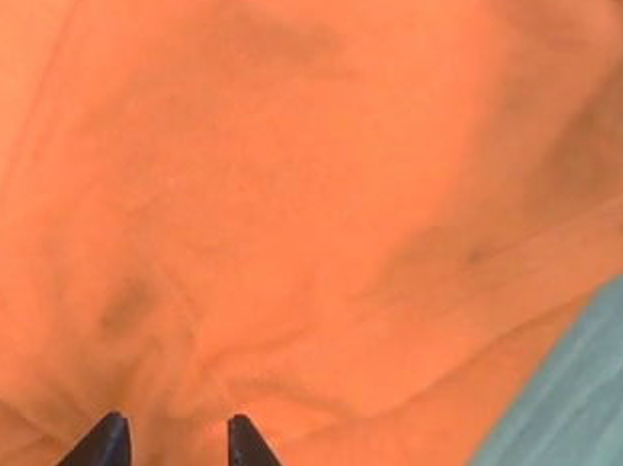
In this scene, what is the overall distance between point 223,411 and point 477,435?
0.235ft

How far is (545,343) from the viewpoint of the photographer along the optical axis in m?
0.214

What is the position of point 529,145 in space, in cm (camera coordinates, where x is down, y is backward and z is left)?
(-2.1, -20.9, -5.4)

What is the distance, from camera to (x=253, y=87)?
7.38 inches

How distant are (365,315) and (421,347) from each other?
0.058 feet

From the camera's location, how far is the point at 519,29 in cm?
20.8

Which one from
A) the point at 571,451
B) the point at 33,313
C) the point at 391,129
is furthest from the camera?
the point at 571,451

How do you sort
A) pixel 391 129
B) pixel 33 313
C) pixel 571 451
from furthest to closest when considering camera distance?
pixel 571 451, pixel 391 129, pixel 33 313

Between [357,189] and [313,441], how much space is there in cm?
6.3

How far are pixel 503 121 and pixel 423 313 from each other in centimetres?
5.2

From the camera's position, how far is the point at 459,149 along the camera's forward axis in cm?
20.6

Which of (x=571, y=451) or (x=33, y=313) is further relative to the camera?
(x=571, y=451)

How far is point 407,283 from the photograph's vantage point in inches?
7.95

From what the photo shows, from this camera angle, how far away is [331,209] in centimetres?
19.6

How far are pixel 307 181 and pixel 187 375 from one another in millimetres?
55

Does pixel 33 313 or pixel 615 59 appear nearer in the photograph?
pixel 33 313

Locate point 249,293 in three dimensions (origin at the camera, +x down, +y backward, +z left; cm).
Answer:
(1.4, -18.8, 1.5)

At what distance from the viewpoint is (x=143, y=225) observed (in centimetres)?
17.9

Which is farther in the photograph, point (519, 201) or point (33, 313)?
point (519, 201)

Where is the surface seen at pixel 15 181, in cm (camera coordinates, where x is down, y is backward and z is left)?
(-1.2, -16.8, 6.5)

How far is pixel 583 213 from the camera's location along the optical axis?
8.50 inches

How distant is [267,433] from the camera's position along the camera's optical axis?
185 mm

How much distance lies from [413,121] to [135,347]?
0.088 meters
